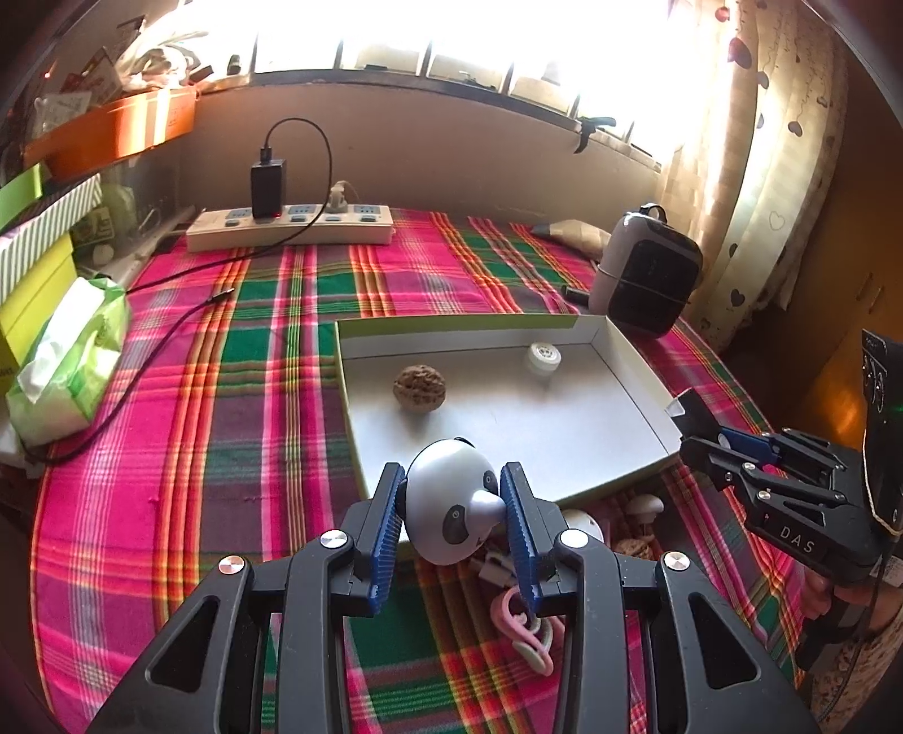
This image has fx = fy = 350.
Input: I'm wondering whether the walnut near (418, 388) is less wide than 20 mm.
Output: No.
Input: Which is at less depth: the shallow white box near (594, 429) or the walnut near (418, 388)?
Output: The walnut.
